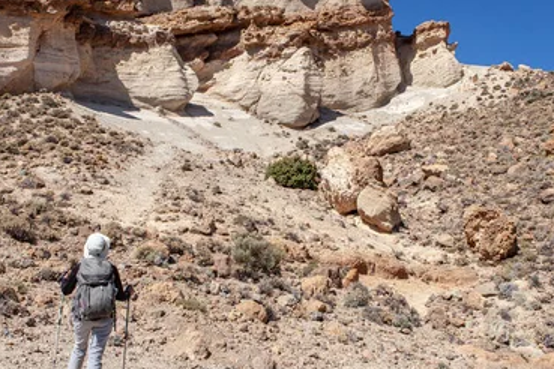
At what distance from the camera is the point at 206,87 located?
33.7 meters

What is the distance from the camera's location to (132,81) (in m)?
28.0

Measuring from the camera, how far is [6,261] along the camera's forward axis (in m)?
9.19

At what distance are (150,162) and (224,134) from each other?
815 cm

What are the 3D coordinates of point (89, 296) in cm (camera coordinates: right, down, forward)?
(-177, 105, 517)

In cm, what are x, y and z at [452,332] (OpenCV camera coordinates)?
(325, 273, 1017)

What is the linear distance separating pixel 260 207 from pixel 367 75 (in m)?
19.8

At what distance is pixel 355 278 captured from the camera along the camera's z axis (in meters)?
12.0

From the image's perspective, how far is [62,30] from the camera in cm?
2489

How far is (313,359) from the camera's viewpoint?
25.5 feet

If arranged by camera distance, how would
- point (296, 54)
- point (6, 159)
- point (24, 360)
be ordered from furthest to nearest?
point (296, 54) > point (6, 159) > point (24, 360)

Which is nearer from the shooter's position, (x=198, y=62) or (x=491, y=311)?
(x=491, y=311)

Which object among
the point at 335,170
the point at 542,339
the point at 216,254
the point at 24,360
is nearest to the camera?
the point at 24,360

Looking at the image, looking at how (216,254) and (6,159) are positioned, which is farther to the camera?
(6,159)

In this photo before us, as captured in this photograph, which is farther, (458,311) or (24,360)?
(458,311)

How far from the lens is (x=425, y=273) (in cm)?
1354

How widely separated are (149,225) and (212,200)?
3.79 m

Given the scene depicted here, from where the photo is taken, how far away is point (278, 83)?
3158cm

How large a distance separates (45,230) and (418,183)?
14.5 m

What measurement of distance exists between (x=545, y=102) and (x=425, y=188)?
10397 millimetres

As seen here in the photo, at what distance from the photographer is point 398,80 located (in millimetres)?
36131

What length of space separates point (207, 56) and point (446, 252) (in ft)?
76.1

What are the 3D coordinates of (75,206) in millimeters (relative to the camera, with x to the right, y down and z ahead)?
(-5131, 548, 13873)
